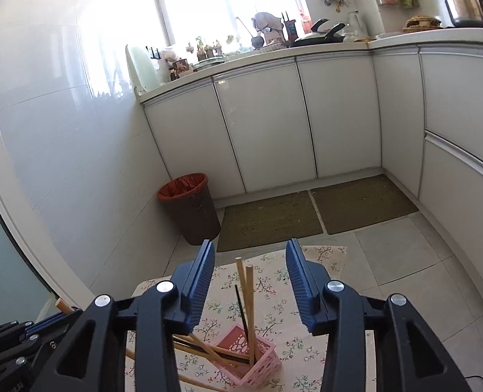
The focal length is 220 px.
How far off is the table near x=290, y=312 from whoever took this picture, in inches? Roughly 14.9 inches.
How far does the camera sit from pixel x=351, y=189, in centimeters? 109.8 centimeters.
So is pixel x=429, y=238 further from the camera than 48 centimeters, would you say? yes
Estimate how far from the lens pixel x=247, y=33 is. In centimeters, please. Roughly 127.3 centimeters from the viewpoint.
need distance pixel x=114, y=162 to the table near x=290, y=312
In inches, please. It comes to 31.9 inches.
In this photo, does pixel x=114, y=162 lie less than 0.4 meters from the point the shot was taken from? no
